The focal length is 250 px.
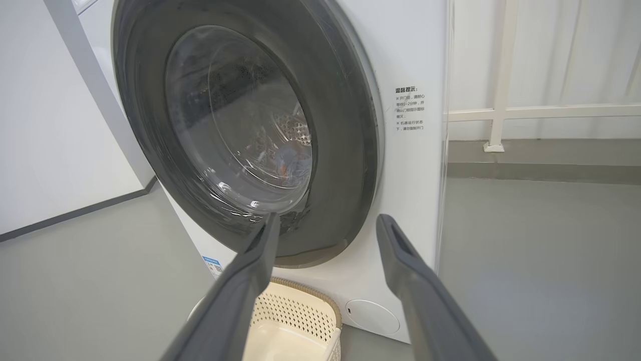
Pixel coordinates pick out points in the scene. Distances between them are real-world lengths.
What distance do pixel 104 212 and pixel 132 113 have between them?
4.423 ft

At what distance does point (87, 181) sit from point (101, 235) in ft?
1.463

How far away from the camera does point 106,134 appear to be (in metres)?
1.299

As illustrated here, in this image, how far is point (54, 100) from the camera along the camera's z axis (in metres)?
1.067

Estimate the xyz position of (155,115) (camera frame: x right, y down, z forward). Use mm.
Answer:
(-288, -112, 425)

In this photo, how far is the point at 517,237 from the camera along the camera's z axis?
65.4 cm

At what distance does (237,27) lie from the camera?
0.275 m

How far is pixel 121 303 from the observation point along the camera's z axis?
0.712 metres

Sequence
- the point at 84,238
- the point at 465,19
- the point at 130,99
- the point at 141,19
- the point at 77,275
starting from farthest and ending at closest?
the point at 84,238
the point at 77,275
the point at 465,19
the point at 130,99
the point at 141,19

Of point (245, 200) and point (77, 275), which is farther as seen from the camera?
point (77, 275)

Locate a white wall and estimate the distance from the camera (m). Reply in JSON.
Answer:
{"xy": [45, 126], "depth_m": 1.106}

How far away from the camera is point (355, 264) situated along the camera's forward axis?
0.404 m

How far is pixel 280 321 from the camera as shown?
0.555 metres

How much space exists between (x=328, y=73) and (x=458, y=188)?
0.869m

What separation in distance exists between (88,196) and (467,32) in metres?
2.027

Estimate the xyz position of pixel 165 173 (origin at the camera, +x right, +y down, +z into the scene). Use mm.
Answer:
(-298, -11, 469)

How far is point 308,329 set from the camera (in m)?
0.518

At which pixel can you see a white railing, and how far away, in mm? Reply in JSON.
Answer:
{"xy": [545, 113], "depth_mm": 808}

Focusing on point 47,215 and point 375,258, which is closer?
point 375,258
